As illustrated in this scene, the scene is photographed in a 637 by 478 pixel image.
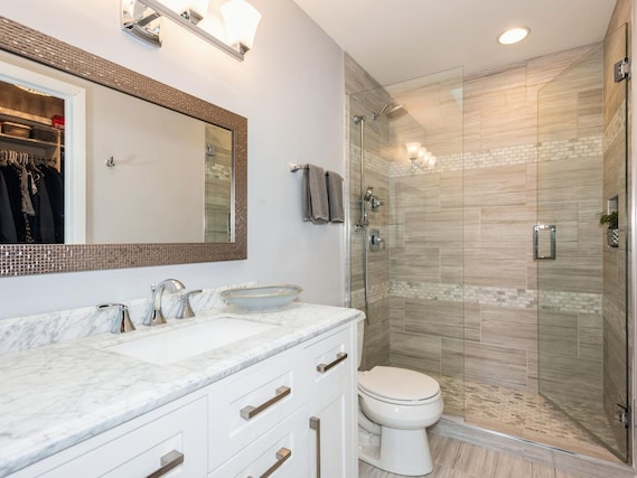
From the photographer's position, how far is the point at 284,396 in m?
1.02

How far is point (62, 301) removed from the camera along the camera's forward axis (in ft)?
3.38

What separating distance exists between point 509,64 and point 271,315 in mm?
2578

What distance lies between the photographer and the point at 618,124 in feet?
5.90

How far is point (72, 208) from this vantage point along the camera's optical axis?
107 centimetres

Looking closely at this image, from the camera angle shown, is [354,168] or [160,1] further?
[354,168]

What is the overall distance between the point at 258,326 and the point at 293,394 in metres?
0.31

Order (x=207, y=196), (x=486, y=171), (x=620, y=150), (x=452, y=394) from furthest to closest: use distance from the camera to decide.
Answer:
1. (x=486, y=171)
2. (x=452, y=394)
3. (x=620, y=150)
4. (x=207, y=196)

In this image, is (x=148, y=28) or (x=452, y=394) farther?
(x=452, y=394)

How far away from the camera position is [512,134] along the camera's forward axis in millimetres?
2572

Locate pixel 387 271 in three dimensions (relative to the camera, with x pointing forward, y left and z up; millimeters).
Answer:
(2610, -527, -246)

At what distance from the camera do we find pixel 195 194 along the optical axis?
1.45 meters

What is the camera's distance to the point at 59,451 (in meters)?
0.54

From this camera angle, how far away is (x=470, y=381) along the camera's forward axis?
2.69 m

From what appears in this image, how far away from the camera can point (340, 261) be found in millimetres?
2369

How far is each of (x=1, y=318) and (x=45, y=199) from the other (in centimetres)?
33

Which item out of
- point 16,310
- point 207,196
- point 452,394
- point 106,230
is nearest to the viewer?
point 16,310

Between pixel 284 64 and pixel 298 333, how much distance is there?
58.3 inches

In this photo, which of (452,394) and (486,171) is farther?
(486,171)

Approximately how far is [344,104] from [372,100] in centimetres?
26

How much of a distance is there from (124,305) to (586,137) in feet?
8.97

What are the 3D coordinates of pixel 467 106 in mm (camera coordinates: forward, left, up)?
(2747, -1195, 1057)

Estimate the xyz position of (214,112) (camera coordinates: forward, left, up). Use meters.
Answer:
(1.48, 0.44, 0.53)
